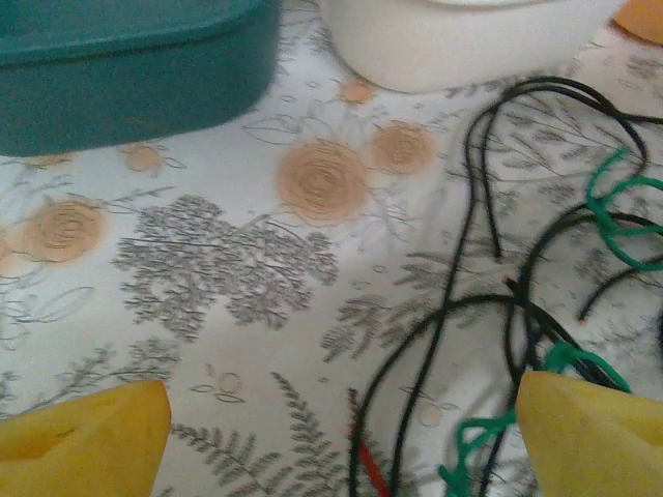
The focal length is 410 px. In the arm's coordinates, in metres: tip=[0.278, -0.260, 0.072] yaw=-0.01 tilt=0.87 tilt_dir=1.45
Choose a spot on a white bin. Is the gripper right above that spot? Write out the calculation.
White bin: pixel (408, 46)
Where the gripper would land: (322, 407)
Offset right in the picture ~ 0.031 m
Offset up in the picture ~ 0.134 m
Picture right, in the arm's axes = (cos(yaw), sin(yaw)) = (cos(-0.01), sin(-0.01)) = (1.000, -0.010)
Picture up, in the arm's axes = (-sin(yaw), cos(yaw)) = (0.010, 1.000)
Move = offset right * picture right + offset up * picture up = 0.031 * (1.000, -0.010) + 0.134 * (0.010, 1.000) = (0.032, 0.134) m
Target = tip + move = (0.278, -0.260) + (0.032, 0.134) = (0.310, -0.126) m
Length of the move = sqrt(0.032**2 + 0.134**2) = 0.138 m
Lined up (within 0.02 m)? 0.138 >= 0.02, so no
